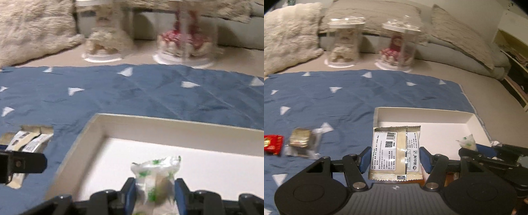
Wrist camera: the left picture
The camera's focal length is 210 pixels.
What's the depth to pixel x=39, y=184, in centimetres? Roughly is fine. 30 centimetres
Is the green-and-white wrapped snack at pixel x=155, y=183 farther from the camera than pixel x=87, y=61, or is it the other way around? pixel x=87, y=61
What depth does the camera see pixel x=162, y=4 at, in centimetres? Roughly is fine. 58 centimetres
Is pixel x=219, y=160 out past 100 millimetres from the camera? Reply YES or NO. YES
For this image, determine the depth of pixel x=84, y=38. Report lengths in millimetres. 854 millimetres
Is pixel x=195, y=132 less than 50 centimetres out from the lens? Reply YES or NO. YES
